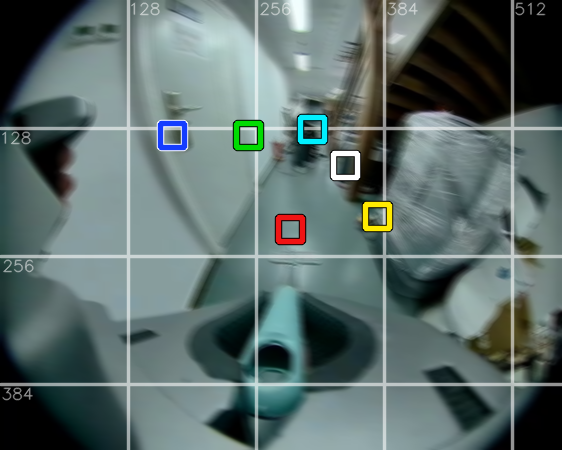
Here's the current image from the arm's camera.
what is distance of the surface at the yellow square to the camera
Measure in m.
1.11 m
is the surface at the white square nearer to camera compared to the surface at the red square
no
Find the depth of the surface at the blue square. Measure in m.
0.57 m
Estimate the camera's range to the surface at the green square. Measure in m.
1.45 m
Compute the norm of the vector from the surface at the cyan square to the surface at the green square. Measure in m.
1.33 m
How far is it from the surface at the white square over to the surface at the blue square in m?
2.08 m
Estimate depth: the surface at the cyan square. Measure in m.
2.10 m
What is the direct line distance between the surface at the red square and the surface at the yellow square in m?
0.90 m
